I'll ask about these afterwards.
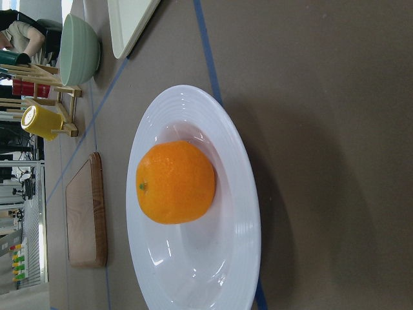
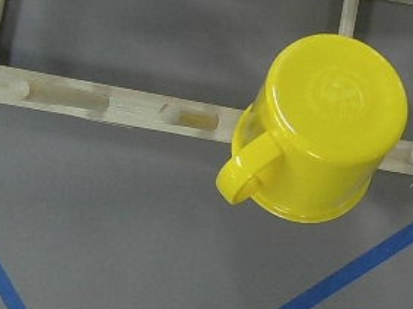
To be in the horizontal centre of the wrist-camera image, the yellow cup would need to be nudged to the left.
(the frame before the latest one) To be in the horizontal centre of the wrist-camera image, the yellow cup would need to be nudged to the right.
